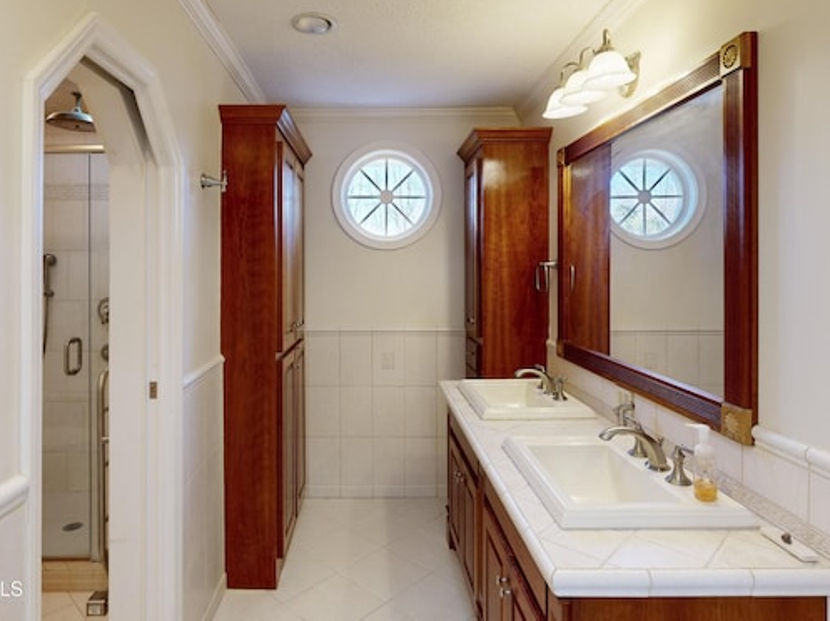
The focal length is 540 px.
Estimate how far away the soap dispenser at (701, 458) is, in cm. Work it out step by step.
Edges: (698, 423), (707, 503)
Actual size ≈ 19.5 cm
Size in the image = √((707 − 698)² + (503 − 423)²) = 81 px
Depth = focal length × actual size ÷ size in the image = 540 × 19.5 ÷ 81 = 130.0 cm
